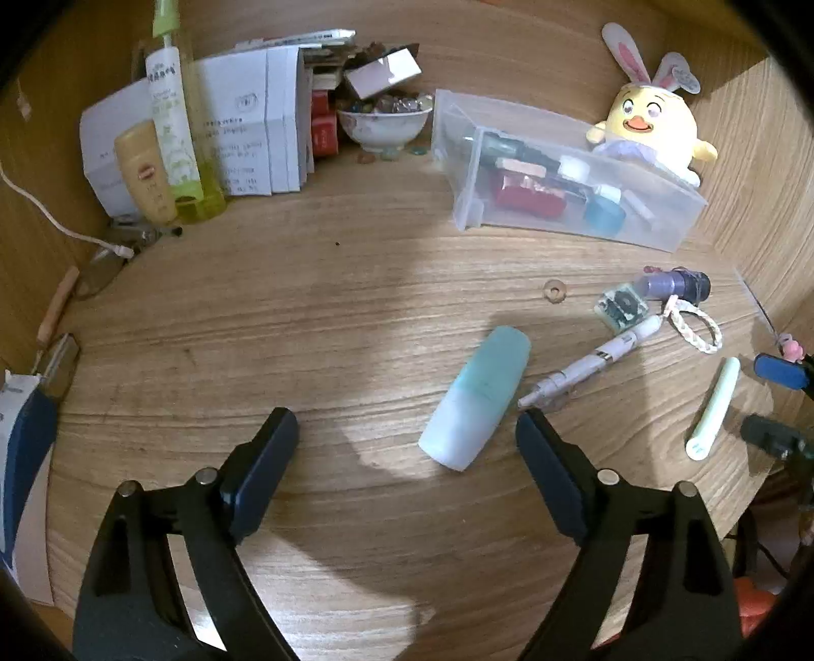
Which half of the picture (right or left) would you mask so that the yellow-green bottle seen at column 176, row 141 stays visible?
right
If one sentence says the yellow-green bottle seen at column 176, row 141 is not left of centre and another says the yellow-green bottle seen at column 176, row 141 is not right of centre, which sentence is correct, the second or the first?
the second
